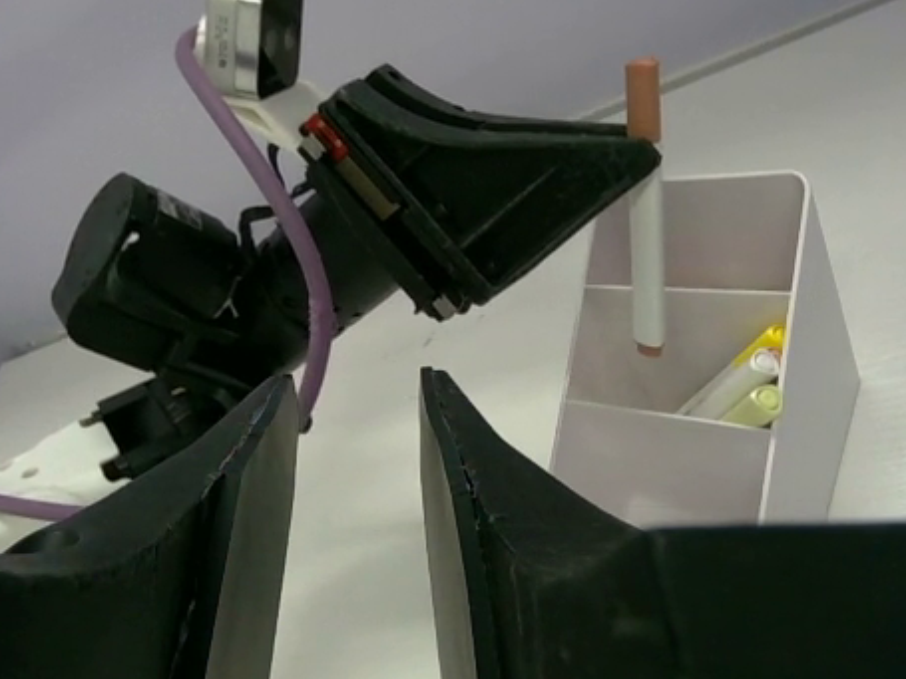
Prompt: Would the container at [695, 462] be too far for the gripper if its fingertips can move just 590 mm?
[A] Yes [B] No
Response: B

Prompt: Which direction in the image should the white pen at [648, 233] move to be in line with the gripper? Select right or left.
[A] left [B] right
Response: A

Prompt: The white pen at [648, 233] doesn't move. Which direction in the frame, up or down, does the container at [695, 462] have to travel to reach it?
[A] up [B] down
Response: A

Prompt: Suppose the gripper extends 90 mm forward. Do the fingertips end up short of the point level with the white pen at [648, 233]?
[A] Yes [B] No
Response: A

